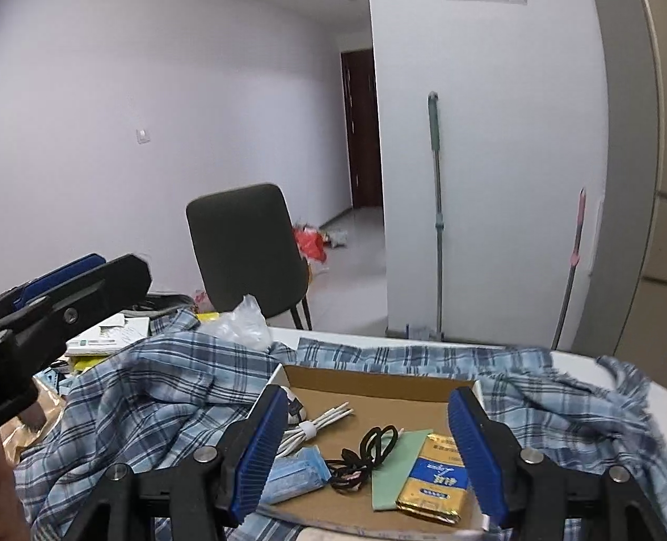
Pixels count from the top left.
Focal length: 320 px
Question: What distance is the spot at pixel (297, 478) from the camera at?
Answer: around 25.2 centimetres

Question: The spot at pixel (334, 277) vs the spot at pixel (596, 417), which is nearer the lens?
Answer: the spot at pixel (596, 417)

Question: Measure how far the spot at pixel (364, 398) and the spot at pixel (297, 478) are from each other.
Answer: around 14.1 centimetres

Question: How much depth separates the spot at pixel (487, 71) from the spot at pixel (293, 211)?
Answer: around 208.0 centimetres

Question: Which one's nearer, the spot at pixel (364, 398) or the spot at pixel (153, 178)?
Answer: the spot at pixel (364, 398)

